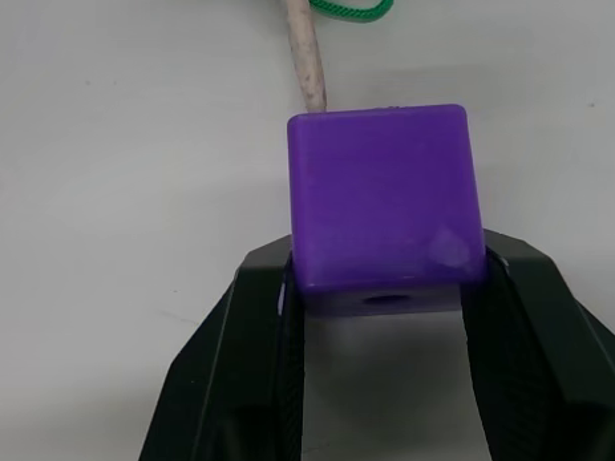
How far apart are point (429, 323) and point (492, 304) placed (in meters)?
0.023

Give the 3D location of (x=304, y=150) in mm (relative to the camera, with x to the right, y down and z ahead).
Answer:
(0, -12, 80)

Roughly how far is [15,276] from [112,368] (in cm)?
2.8

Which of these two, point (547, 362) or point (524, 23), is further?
point (524, 23)

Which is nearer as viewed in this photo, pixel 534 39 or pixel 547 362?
pixel 547 362

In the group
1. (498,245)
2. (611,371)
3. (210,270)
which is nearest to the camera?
(611,371)

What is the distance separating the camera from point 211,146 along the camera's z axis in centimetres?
11.1

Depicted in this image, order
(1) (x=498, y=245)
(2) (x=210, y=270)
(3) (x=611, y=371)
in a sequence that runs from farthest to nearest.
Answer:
(2) (x=210, y=270)
(1) (x=498, y=245)
(3) (x=611, y=371)

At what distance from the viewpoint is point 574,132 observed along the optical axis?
0.110 metres

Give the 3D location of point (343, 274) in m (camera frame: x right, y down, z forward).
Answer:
(0.005, 0.006, 0.074)

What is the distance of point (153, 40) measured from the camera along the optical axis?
0.119 metres

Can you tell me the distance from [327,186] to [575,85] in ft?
0.237

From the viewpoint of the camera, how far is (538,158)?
10.8cm

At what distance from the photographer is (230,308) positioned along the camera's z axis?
70 millimetres

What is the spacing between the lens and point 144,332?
100 mm

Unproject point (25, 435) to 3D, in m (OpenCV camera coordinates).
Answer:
(-0.050, 0.037, 0.096)

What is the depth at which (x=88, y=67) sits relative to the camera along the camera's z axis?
0.118 m

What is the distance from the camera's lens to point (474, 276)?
0.242 ft

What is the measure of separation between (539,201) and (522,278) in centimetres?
4.1

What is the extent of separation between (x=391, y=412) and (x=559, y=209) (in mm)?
53

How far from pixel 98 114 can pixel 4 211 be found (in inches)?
1.09

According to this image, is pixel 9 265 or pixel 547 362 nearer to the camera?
pixel 547 362

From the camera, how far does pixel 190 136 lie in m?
0.112
